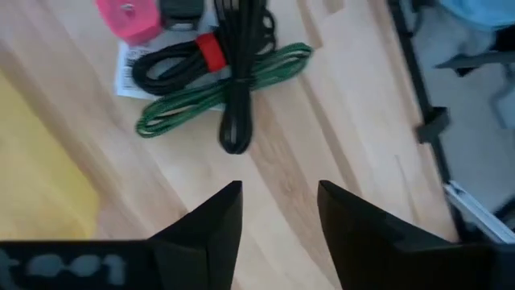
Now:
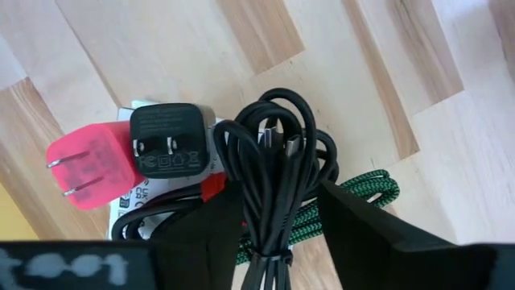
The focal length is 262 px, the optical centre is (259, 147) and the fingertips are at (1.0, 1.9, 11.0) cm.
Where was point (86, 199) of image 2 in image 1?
[123, 29]
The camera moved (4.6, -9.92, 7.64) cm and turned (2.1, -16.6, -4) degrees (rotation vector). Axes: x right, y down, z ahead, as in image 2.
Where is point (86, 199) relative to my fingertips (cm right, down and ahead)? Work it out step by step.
Same point in image 1: (123, 29)
Lens distortion: small
Without the rotation = (123, 29) rotated by (-2.1, 16.6, 4) degrees = (217, 45)
Shift in y = 45 - 199 = -154 px
Pixels from centre = 45 - 147 = -102 px
Depth = (focal length * move down - pixels from centre * move ahead) / shift = (262 * (-9.92) - (-102) * 7.64) / (-154) = (-2599.04 - (-779.28)) / (-154) = -1819.76 / (-154) = 11.8 cm
Right of the camera = (x - centre x) * depth / focal length = (86 - 259) * 11.8 / 262 = -7.8 cm
Down from the camera = (y - centre y) * depth / focal length = (199 - 147) * 11.8 / 262 = 2.3 cm
Offset = (right, down, depth) - fingertips = (-7.8, 2.3, 11.8) - (1.0, 1.9, 11.0) = (-8.8, 0.4, 0.8) cm
Between the fingers? no
